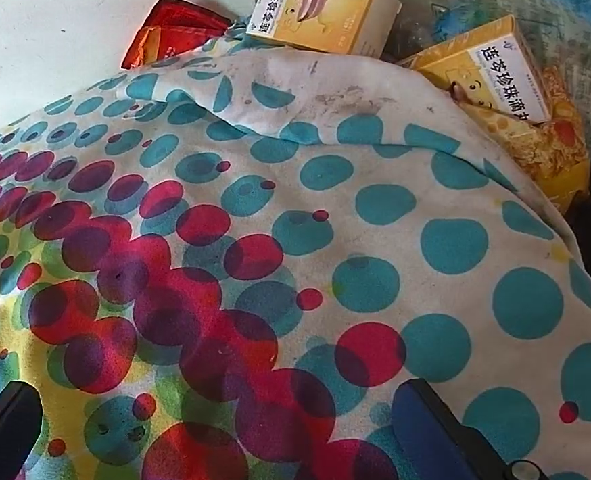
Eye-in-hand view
lens-to-spot at [115, 435] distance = 0.113 m.
the spot at [420, 127]-the spot at [118, 476] closer to camera = The spot at [118, 476].
depth to the spot at [97, 142] = 0.235 m.
far object the spot at [324, 193] vs the spot at [232, 462] = The spot at [324, 193].
the spot at [153, 476] depth estimate = 0.104 m.
3D dist the spot at [153, 476] to the spot at [232, 462] = 0.025 m.
the spot at [115, 435] to the spot at [324, 193] straight line = 0.126 m.
